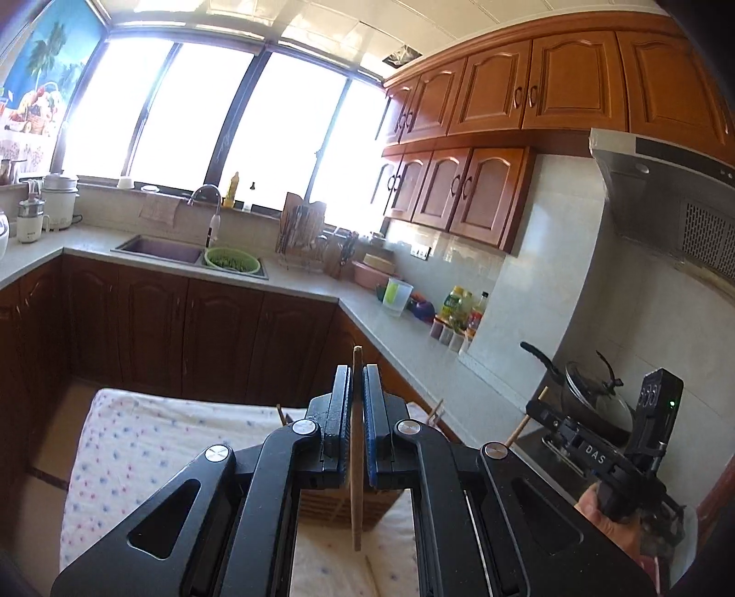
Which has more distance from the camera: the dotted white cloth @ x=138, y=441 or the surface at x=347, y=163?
It's the surface at x=347, y=163.
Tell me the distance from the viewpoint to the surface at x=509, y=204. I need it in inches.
I'd estimate 34.8 inches.
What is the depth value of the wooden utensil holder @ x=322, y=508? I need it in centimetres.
Estimated at 31.7 centimetres.
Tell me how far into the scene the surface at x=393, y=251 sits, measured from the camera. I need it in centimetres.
207.3 centimetres or so.
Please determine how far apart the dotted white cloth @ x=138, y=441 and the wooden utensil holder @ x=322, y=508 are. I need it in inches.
Straight line: 13.0 inches.
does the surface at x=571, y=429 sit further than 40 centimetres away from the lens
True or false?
False
